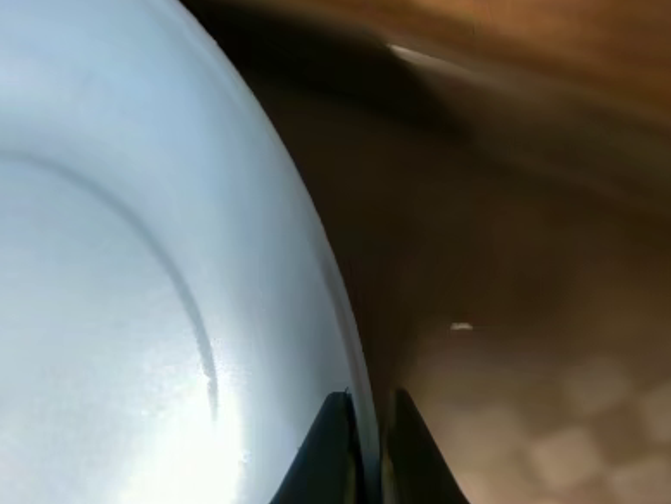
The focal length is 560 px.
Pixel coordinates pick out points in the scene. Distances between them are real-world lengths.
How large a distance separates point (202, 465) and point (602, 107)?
4.59 inches

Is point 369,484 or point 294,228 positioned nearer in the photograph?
point 369,484

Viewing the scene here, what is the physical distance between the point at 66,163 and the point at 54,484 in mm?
74

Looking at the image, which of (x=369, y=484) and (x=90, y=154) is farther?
(x=90, y=154)

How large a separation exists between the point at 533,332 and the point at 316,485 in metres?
0.071

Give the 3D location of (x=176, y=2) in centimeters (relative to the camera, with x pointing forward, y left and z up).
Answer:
(12.3, 3.5, 5.5)

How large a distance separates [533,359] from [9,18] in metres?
0.135

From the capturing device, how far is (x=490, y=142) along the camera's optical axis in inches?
4.65

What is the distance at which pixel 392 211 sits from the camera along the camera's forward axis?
12.2cm

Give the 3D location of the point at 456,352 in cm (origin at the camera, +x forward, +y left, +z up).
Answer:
(12.1, -2.6, -2.2)

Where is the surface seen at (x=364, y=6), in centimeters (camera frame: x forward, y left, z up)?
(11.9, -0.6, 5.3)

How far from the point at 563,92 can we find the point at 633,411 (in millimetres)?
69

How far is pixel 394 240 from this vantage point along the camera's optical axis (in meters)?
0.122

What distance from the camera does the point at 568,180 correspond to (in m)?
0.116

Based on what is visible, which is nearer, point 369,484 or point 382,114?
point 369,484

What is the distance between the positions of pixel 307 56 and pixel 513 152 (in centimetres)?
4.9

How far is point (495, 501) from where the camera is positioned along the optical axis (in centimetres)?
12.2

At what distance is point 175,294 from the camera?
0.416 feet

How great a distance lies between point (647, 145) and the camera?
11.3 cm

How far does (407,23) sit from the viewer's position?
11.8 cm

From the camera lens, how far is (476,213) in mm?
119
